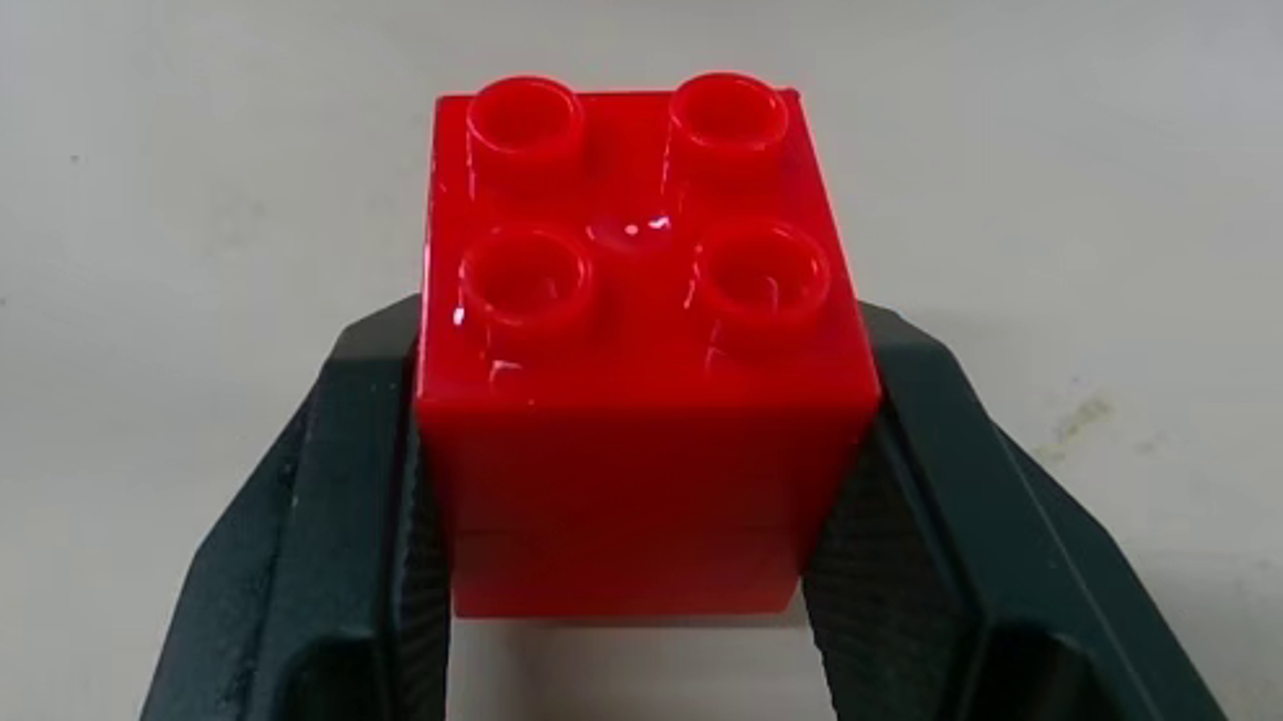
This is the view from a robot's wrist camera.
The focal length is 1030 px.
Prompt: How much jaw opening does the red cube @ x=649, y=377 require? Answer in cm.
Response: 3cm

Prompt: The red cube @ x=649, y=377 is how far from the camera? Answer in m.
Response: 0.07m

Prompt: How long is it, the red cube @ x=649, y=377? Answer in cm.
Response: 4cm

